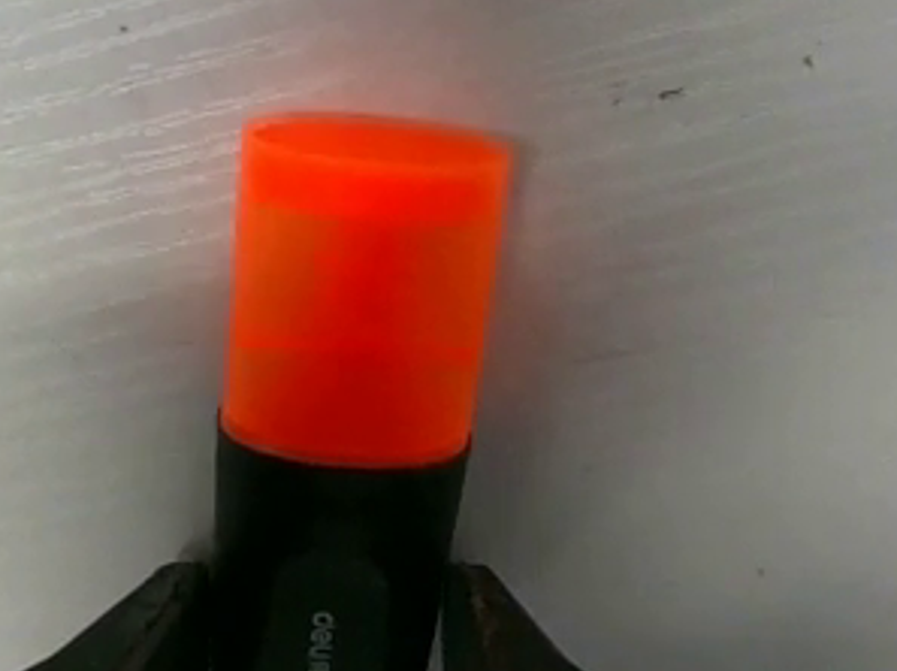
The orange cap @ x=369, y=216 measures 3 cm across.
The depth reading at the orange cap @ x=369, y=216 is 11 cm.
